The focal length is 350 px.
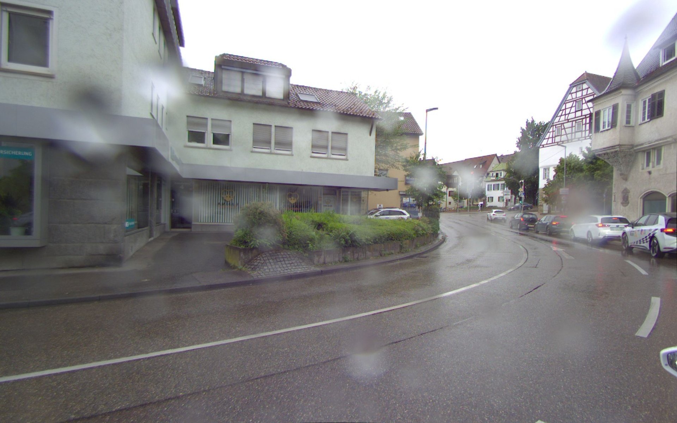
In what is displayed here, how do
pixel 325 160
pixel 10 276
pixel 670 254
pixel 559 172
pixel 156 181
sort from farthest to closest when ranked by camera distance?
1. pixel 559 172
2. pixel 325 160
3. pixel 156 181
4. pixel 670 254
5. pixel 10 276

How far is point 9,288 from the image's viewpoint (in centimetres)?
781

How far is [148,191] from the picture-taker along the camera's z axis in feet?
44.8

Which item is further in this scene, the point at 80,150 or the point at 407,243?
the point at 407,243

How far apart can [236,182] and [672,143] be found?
2423 cm

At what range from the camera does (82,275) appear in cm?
771

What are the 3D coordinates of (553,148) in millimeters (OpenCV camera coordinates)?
(31747, -9432, 51996)

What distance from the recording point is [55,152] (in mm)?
8235

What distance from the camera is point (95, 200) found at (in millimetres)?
8517

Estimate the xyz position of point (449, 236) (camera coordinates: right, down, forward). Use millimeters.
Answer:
(6352, 1272, 20394)

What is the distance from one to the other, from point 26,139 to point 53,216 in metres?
1.74

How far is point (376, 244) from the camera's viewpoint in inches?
489

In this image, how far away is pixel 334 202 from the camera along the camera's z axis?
21.0 meters

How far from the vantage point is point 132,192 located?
16.7 m

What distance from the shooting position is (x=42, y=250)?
819 centimetres

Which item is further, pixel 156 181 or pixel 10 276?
pixel 156 181

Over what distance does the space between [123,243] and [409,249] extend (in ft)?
32.6

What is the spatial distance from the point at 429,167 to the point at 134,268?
579 inches

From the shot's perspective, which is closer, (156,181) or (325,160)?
(156,181)

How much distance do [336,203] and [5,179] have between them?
47.8 feet

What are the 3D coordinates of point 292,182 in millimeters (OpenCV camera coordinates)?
(-2709, -1711, 19418)

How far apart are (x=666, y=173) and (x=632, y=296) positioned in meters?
19.2

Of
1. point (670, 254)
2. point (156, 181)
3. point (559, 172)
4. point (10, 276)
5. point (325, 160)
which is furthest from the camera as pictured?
point (559, 172)
